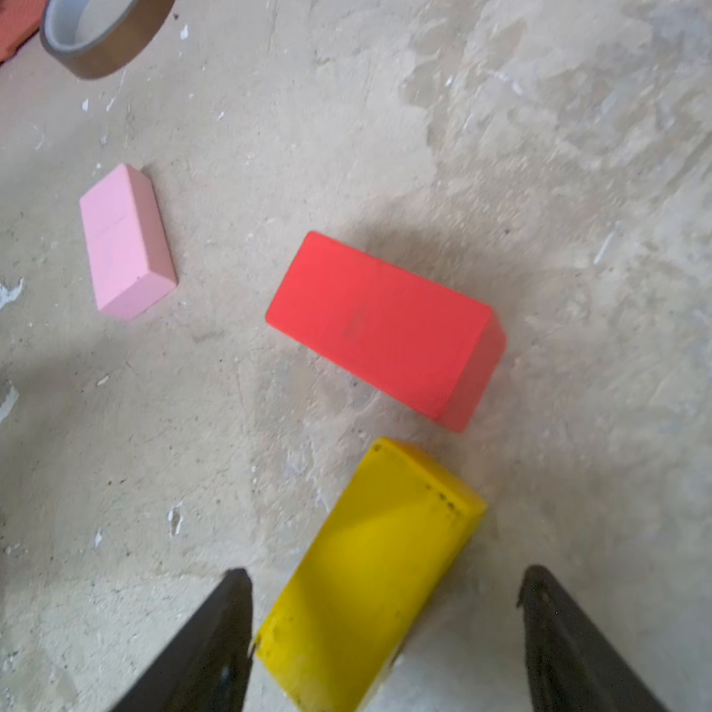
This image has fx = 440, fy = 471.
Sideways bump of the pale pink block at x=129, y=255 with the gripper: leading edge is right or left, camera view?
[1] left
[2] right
1
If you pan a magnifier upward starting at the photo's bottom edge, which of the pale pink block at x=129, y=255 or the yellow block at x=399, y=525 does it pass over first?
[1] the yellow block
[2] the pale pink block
1
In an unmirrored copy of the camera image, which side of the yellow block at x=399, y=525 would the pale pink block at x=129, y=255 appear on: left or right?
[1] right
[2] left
2
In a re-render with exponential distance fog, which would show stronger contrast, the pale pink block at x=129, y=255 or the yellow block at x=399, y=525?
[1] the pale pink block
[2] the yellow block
2
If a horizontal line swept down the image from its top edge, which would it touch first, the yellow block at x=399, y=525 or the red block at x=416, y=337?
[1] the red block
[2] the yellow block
1
